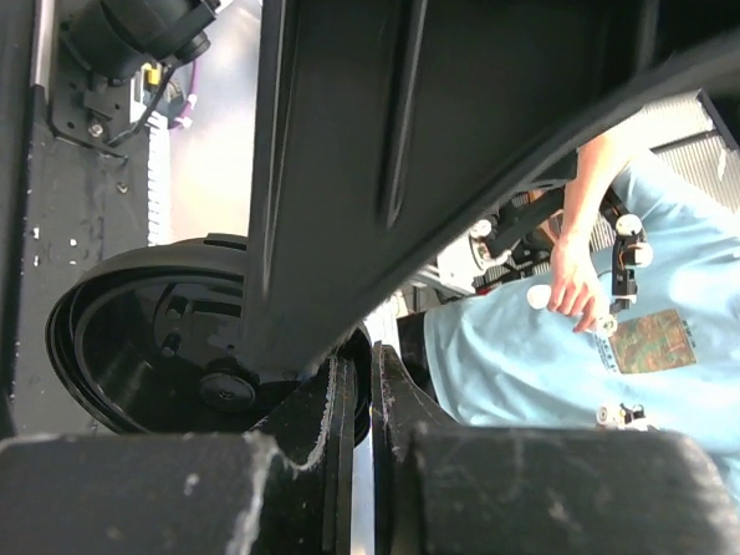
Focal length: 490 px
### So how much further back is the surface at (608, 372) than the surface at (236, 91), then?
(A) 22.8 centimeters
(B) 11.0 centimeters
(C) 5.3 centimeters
A

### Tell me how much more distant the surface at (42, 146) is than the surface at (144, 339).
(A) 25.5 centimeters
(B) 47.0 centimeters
A

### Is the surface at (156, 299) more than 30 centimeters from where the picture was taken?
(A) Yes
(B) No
B

